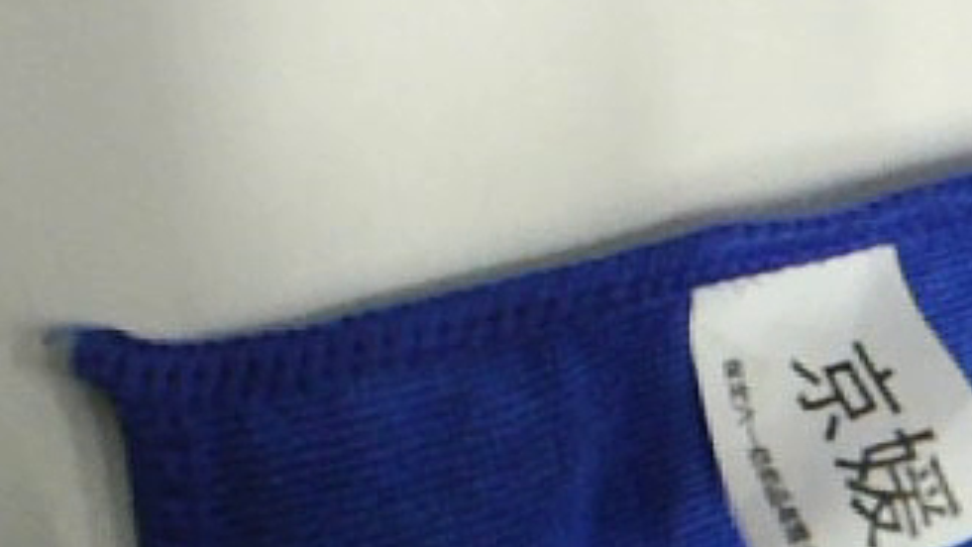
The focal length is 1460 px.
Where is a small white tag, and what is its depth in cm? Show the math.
Position in the image: (848, 429)
Opposite edges: (717, 460), (959, 368)
Apparent size = √((959 - 717)² + (460 - 368)²) = 259 px
True size ≈ 2.5 cm
Depth = focal length · true size / apparent size = 1460 · 2.5 / 259 = 14.1 cm
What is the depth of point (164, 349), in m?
0.128
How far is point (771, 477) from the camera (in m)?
0.144
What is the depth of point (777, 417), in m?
0.146
